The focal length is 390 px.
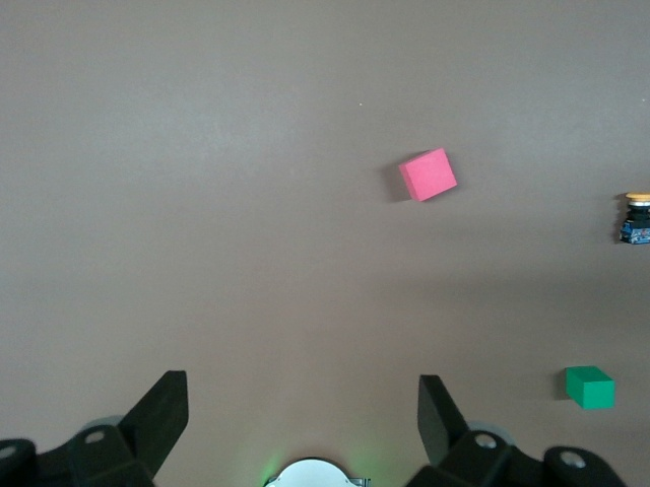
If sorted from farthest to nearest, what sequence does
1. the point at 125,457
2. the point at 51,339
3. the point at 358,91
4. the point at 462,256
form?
the point at 51,339 > the point at 462,256 > the point at 358,91 > the point at 125,457

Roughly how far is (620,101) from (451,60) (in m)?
0.268

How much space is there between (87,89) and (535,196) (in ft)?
2.398

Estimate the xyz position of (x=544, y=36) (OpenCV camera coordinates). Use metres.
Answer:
(0.324, -0.317, 0.583)

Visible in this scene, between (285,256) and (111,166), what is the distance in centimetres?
31.8

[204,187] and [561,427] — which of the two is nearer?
[204,187]

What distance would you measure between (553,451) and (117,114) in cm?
70.3

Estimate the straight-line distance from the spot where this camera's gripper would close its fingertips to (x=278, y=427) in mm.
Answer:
623

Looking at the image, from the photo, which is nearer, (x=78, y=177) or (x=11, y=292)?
(x=78, y=177)

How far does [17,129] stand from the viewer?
628 millimetres

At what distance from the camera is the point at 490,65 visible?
59.3 cm

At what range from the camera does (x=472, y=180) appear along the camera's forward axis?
2.055 ft

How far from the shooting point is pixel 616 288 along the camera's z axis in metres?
0.655

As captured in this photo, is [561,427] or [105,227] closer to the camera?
[105,227]

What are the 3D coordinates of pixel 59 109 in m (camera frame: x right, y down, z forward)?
(-0.427, -0.221, 0.620)

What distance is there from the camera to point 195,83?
0.608 meters

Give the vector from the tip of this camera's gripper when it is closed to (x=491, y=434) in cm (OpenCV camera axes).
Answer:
(5.6, -1.0, -5.5)

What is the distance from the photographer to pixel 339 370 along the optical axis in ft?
2.281

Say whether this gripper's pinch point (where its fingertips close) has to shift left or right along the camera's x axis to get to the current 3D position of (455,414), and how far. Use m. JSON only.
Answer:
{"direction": "right", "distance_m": 0.049}

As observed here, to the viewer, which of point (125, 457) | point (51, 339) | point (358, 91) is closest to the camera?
point (125, 457)

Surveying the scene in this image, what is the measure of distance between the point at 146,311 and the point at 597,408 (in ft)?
2.572

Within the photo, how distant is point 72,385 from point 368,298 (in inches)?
22.11

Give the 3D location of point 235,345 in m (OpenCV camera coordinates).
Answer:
(-0.163, 0.172, 0.690)

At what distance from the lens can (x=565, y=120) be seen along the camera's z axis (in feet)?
1.985

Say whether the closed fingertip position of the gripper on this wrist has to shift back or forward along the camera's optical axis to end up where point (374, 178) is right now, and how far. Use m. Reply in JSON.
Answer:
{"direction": "forward", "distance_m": 0.465}

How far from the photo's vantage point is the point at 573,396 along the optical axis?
676mm

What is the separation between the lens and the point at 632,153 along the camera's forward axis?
2.010 ft
